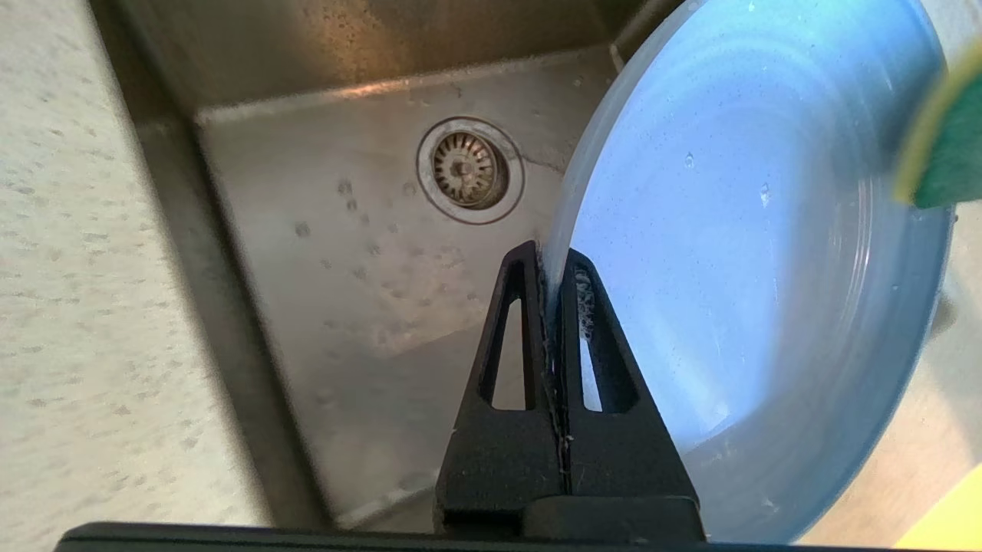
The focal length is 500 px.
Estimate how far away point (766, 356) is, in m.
0.199
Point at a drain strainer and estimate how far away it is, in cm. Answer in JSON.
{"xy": [469, 163], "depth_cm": 53.6}
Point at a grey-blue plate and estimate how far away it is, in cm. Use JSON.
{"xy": [769, 265], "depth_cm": 19.0}
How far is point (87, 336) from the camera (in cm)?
20.1
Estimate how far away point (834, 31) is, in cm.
16.2
